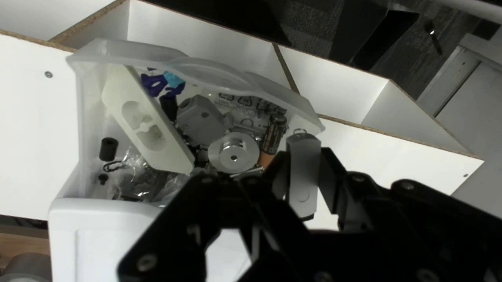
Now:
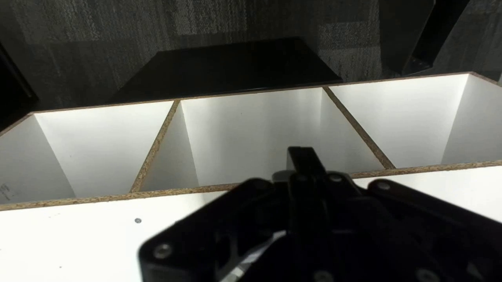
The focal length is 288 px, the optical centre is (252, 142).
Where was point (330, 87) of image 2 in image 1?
[279, 46]
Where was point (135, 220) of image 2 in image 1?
[45, 73]
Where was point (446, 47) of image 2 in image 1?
[382, 66]
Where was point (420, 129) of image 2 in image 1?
[338, 114]
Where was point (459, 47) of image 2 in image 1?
[391, 70]
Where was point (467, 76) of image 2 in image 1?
[387, 81]
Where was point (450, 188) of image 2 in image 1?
[343, 142]
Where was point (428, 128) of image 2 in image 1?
[345, 116]
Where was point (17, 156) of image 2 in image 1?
out of view
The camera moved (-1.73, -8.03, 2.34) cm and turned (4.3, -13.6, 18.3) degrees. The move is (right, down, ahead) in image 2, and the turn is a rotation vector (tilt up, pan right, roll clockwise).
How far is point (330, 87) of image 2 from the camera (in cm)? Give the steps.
Same point in image 1: (279, 46)
Lens distortion: small
Without the rotation = (279, 46) rotated by (-4.3, 13.6, -18.3) degrees = (319, 51)
Parallax in y = 51 - 87 = -36 px
Pixels from centre = 51 - 142 = -91 px
Depth = (focal length × move down - pixels from centre × move ahead) / parallax = (288 × (-8.03) - (-91) × 2.34) / (-36) = (-2312.64 - (-212.94)) / (-36) = -2099.7 / (-36) = 58.3 cm
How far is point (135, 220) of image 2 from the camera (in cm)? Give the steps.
Same point in image 1: (45, 73)
Lens distortion: small
Without the rotation = (45, 73) rotated by (-4.3, 13.6, -18.3) degrees = (129, 152)
Parallax in y = 152 - 220 = -68 px
Pixels from centre = 152 - 142 = 10 px
Depth = (focal length × move down - pixels from centre × move ahead) / parallax = (288 × (-8.03) - 10 × 2.34) / (-68) = (-2312.64 - 23.4) / (-68) = -2336.04 / (-68) = 34.4 cm
